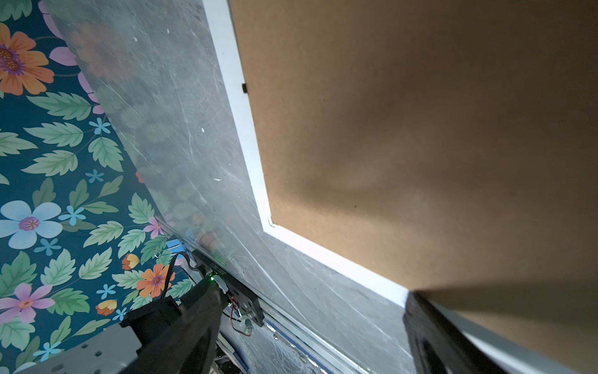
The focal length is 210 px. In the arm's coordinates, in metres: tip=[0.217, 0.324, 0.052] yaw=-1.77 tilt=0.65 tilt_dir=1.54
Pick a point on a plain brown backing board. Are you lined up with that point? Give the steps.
Plain brown backing board: pixel (424, 111)
Going straight down, the gripper lands at: (355, 236)
Error right in the picture ≈ 0.019 m
Error up in the picture ≈ 0.072 m
Picture right, in the arm's axes = (cos(yaw), sin(yaw)) = (cos(-1.77), sin(-1.77)) = (-0.198, -0.980)
Picture up, in the arm's axes = (-sin(yaw), cos(yaw)) = (0.980, -0.198)
Move = error right * picture right + error up * picture up = 0.019 * (-0.198, -0.980) + 0.072 * (0.980, -0.198) = (0.067, -0.033) m
New position = tip + move = (0.217, 0.324) + (0.067, -0.033) = (0.284, 0.291) m
Length of the move = sqrt(0.067^2 + (-0.033)^2) = 0.075 m
Lined up (within 0.02 m)? 0.075 >= 0.02, so no
